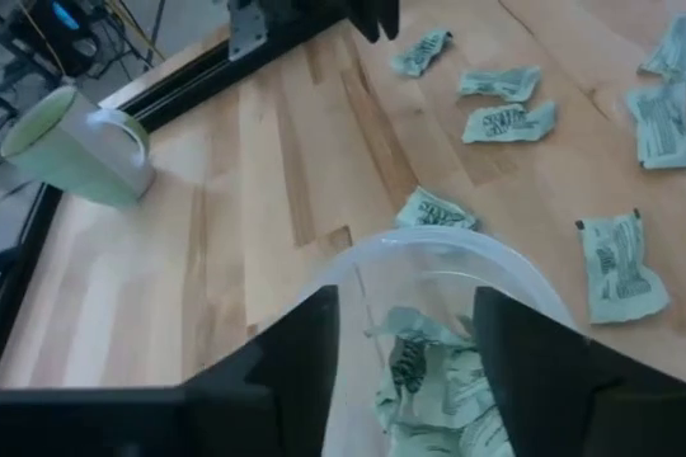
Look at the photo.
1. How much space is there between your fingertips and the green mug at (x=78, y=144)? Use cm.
about 38.1cm
